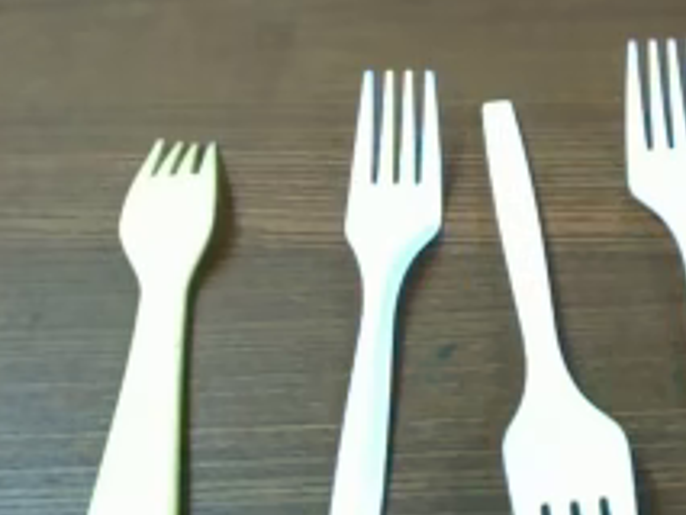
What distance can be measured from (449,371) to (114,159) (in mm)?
130

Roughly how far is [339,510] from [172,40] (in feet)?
0.61

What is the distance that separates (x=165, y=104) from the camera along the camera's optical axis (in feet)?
1.12

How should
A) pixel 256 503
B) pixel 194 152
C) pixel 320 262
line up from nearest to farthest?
pixel 256 503 < pixel 320 262 < pixel 194 152

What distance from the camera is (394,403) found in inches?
10.23

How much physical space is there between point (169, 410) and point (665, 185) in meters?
0.15

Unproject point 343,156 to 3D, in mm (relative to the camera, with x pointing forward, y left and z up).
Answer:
(316, 0, 31)

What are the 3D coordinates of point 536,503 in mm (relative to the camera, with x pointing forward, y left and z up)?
(231, -43, -54)

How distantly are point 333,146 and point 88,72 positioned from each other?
95 mm

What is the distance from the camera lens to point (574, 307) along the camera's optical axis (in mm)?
270

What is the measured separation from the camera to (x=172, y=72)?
0.35 meters

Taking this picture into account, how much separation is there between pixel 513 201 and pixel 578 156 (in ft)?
0.09

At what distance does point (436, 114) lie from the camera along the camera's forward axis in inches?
12.60

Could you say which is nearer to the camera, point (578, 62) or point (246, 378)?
point (246, 378)

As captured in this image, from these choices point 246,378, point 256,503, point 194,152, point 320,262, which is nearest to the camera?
point 256,503

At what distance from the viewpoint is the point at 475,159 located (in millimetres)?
308

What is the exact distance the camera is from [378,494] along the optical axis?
245 mm

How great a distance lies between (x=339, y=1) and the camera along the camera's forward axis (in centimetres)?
36.7

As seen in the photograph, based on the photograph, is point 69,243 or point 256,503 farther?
point 69,243

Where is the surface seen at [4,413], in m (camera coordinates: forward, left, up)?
(0.274, 0.083, -0.038)

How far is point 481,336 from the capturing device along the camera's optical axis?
268 mm

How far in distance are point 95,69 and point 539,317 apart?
181 millimetres

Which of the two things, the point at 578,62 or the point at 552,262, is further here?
the point at 578,62
